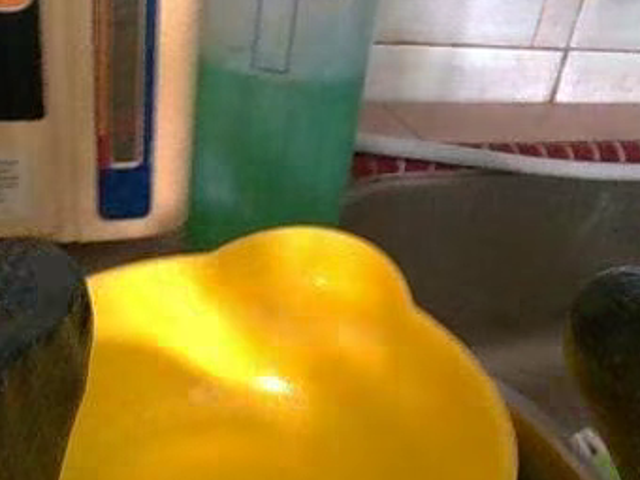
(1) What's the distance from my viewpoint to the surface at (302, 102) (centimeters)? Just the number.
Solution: 24.8
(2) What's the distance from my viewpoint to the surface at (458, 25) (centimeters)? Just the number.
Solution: 47.7
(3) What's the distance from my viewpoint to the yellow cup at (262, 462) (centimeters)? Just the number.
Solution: 19.0
